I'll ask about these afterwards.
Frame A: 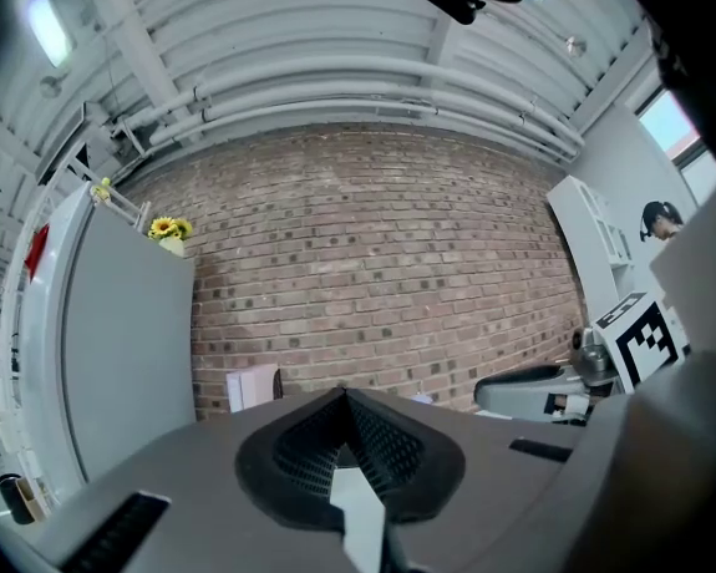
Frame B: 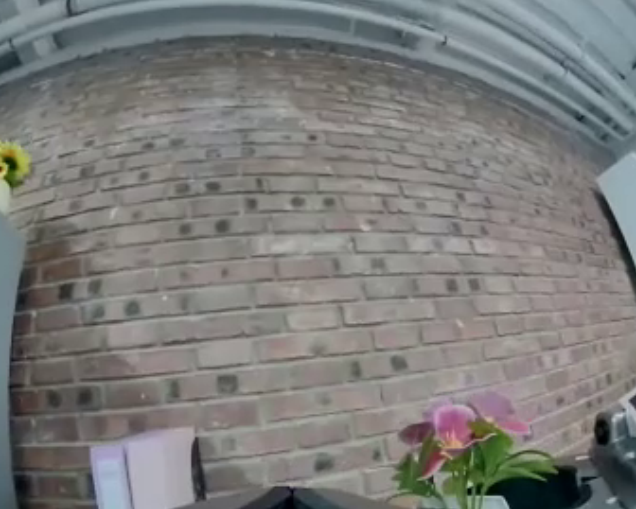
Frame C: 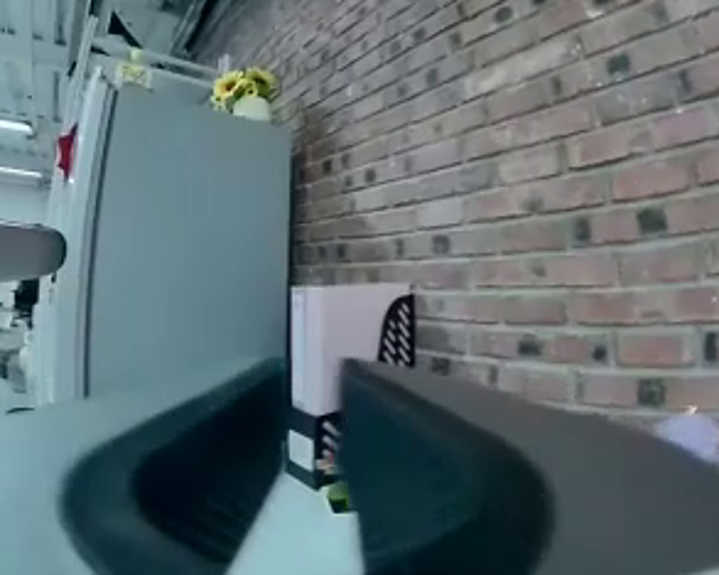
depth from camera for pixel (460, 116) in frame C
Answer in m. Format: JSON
{"result_m": 0.675}
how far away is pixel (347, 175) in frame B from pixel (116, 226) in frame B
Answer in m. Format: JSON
{"result_m": 0.607}
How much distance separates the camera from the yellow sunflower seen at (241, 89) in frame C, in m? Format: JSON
{"result_m": 0.890}
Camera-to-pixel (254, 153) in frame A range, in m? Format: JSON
{"result_m": 0.981}
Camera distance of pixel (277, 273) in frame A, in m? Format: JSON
{"result_m": 0.766}
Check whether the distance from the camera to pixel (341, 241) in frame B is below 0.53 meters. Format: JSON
{"result": false}
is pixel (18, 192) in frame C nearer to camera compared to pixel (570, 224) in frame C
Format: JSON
{"result": false}
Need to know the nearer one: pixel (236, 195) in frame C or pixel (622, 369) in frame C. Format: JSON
{"result": "pixel (622, 369) in frame C"}
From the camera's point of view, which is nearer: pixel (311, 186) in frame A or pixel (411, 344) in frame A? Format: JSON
{"result": "pixel (411, 344) in frame A"}
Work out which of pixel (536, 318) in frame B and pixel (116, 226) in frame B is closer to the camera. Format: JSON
{"result": "pixel (116, 226) in frame B"}
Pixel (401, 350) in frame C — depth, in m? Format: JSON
{"result_m": 0.752}
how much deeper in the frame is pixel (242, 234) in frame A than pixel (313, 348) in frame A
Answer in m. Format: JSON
{"result_m": 0.115}
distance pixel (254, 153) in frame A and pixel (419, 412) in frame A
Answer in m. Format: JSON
{"result_m": 1.470}
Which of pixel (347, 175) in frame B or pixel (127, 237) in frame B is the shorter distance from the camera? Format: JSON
{"result": "pixel (127, 237) in frame B"}
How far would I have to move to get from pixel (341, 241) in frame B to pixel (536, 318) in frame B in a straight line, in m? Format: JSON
{"result_m": 0.640}
